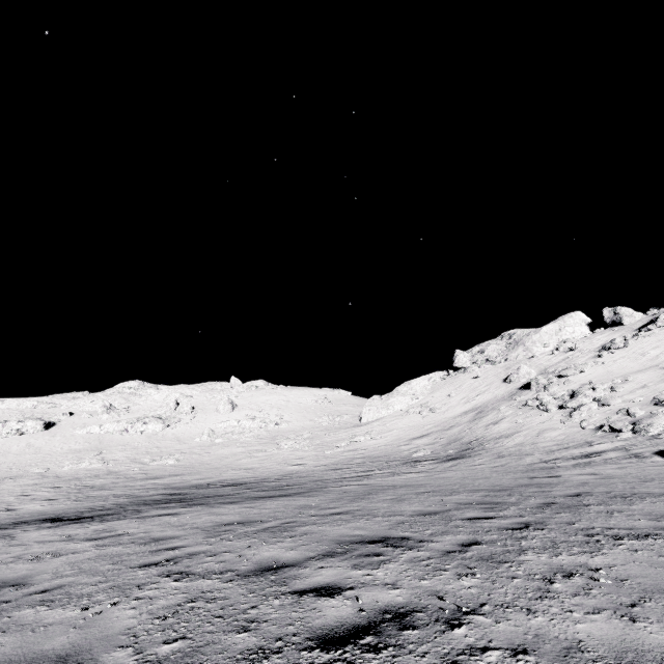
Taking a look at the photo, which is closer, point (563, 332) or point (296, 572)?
point (296, 572)

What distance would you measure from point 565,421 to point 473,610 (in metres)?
24.6

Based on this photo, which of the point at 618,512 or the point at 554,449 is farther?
the point at 554,449

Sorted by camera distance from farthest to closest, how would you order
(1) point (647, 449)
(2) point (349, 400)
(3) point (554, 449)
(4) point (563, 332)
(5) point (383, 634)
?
1. (2) point (349, 400)
2. (4) point (563, 332)
3. (3) point (554, 449)
4. (1) point (647, 449)
5. (5) point (383, 634)

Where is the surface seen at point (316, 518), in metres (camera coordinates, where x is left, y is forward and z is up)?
(0.34, 7.61, -4.27)

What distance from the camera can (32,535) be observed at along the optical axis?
974 centimetres

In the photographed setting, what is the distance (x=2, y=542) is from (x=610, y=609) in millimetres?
13725

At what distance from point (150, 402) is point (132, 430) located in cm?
1491

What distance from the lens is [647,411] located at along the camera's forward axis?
1928 centimetres

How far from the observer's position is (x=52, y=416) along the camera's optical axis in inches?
1961

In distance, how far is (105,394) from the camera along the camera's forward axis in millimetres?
60688

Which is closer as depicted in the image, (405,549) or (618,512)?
(405,549)

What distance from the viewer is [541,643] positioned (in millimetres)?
2303

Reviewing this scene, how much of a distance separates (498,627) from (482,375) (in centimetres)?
4663

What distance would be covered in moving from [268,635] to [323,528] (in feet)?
12.7

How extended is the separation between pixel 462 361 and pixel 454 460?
3328cm

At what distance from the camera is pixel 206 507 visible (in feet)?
37.7

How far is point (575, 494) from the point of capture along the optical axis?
27.4 feet

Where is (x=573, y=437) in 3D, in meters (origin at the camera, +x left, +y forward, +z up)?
(-14.57, 20.05, -6.36)

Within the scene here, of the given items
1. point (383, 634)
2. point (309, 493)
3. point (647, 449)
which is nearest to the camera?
point (383, 634)

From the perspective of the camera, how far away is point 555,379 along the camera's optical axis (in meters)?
30.7

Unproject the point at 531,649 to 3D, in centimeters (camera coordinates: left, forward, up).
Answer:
(-135, 224, -215)

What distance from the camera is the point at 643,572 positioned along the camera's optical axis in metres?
3.30
